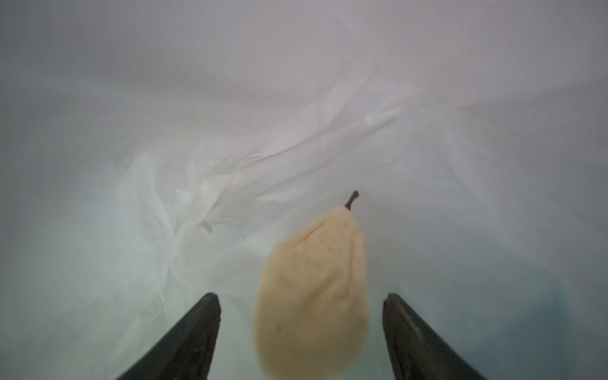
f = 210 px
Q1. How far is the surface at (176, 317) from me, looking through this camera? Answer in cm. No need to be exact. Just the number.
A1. 19

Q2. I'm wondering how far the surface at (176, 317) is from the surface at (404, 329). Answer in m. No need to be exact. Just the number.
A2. 0.20

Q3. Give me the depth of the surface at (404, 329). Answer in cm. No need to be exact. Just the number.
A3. 8

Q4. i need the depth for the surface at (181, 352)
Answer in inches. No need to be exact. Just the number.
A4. 3

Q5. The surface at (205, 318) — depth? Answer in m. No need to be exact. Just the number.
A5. 0.08

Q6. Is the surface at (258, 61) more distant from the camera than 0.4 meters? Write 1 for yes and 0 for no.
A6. 0

